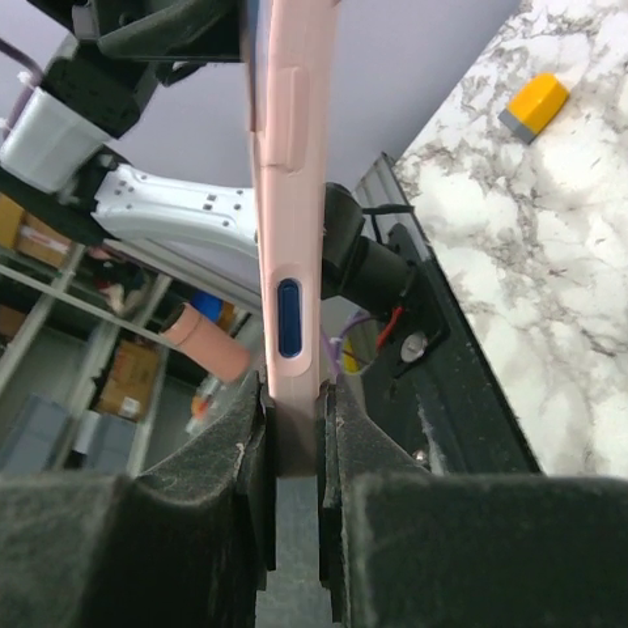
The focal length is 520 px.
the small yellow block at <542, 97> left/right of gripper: right
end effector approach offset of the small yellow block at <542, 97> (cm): 33
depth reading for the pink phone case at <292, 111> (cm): 9
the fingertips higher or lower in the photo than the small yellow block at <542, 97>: lower
